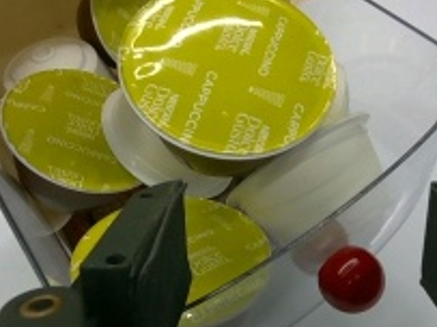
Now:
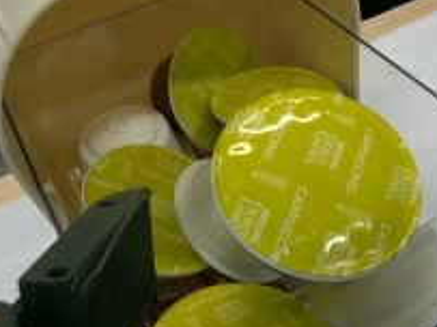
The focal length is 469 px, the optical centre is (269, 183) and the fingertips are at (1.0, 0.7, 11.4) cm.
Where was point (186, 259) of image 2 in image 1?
[116, 177]
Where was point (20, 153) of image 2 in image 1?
out of view
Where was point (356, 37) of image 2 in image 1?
out of view
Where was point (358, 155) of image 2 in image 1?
[271, 42]
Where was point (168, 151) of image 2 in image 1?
[96, 77]
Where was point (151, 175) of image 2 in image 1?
[76, 97]
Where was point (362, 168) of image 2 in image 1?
[275, 53]
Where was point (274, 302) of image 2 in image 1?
[206, 210]
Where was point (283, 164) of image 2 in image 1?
[192, 51]
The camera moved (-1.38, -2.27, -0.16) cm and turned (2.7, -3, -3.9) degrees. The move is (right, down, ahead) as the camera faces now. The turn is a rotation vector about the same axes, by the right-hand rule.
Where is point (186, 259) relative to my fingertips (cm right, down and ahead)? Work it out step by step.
Match in image 1: (116, 177)
Lens distortion: small
Corrected for the turn = (116, 177) rotated by (-2.7, 3, 3.9) degrees = (143, 190)
Shift in y = 190 - 259 = -69 px
Pixels from centre = 190 - 183 = 7 px
Depth = (focal length * move down - pixels from centre * move ahead) / shift = (469 * (-2.27) - 7 * (-0.16)) / (-69) = (-1064.63 - (-1.12)) / (-69) = -1063.51 / (-69) = 15.4 cm
Right of the camera = (x - centre x) * depth / focal length = (186 - 269) * 15.4 / 469 = -2.7 cm
Down from the camera = (y - centre y) * depth / focal length = (259 - 183) * 15.4 / 469 = 2.5 cm
Offset = (right, down, depth) - fingertips = (-2.7, 2.5, 15.4) - (1.0, 0.7, 11.4) = (-3.7, 1.8, 4.0) cm
Would the fingertips close on that exact spot? no
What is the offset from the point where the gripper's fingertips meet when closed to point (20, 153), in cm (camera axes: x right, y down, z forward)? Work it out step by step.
Match in image 1: out of view, so can't triangulate
Estimated depth ≈ 13.9 cm
Right of the camera = (x - centre x) * depth / focal length = (20 - 269) * 13.9 / 469 = -7.4 cm
Down from the camera = (y - centre y) * depth / focal length = (153 - 183) * 13.9 / 469 = -0.9 cm
Offset = (right, down, depth) - fingertips = (-7.4, -0.9, 13.9) - (1.0, 0.7, 11.4) = (-8.4, -1.6, 2.5) cm
Would the fingertips close on that exact spot? no
